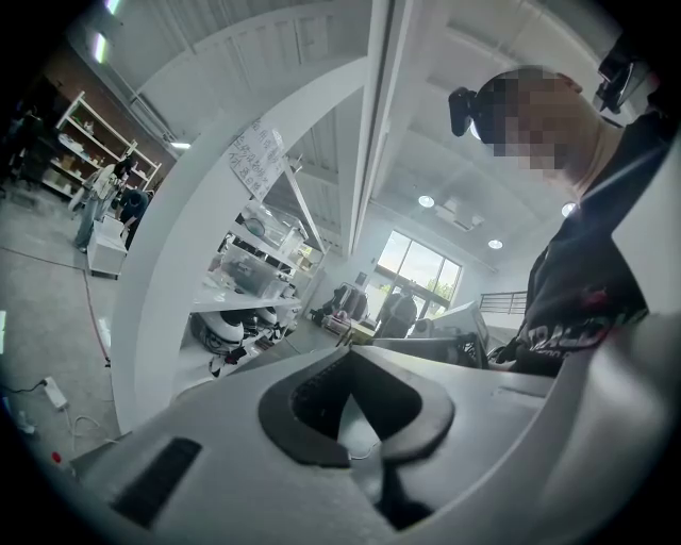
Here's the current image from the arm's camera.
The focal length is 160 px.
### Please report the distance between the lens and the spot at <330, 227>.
Its depth is about 146.5 inches.

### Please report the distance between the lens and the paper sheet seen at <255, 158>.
Its depth is about 18.9 inches.

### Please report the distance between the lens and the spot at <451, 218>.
Its depth is about 168.4 inches.

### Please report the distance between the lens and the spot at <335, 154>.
Its depth is about 76.1 inches.

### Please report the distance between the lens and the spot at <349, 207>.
Its depth is about 97.3 inches.

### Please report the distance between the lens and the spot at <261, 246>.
Its depth is about 37.4 inches.

